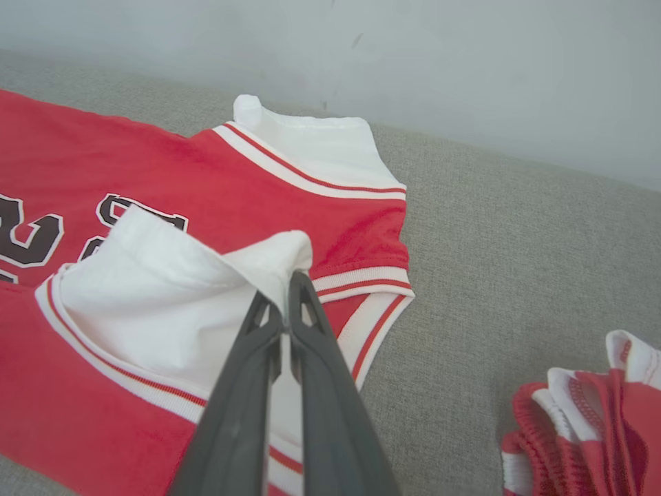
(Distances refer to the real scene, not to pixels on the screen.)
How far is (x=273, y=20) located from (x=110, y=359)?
1.316 ft

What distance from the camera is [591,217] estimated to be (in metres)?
0.278

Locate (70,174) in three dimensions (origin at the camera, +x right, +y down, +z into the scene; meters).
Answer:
(-0.186, -0.053, 0.221)

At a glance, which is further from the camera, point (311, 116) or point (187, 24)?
point (187, 24)

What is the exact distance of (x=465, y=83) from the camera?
0.401 metres

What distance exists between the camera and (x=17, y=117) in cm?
24.6

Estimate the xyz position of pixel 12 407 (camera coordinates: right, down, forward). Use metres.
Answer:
(-0.155, 0.079, 0.146)

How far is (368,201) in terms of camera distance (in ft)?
0.768

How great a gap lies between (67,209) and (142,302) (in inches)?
5.54

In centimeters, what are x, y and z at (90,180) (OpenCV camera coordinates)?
(-16.9, -4.8, 22.1)

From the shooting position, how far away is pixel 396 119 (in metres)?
0.461

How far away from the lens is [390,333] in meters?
0.196

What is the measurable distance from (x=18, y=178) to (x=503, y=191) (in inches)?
14.29

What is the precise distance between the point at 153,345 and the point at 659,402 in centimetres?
20.7

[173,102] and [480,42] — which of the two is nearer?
[173,102]

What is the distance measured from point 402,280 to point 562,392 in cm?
8.9

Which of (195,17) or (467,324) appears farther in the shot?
(195,17)

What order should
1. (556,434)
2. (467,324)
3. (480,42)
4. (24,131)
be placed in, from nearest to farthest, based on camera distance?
(556,434)
(467,324)
(24,131)
(480,42)

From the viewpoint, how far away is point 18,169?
0.718 ft

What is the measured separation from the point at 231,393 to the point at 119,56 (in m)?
0.594

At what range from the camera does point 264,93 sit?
47.0 centimetres

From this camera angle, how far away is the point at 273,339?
7.6 centimetres

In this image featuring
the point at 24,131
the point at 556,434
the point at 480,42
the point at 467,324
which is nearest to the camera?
the point at 556,434
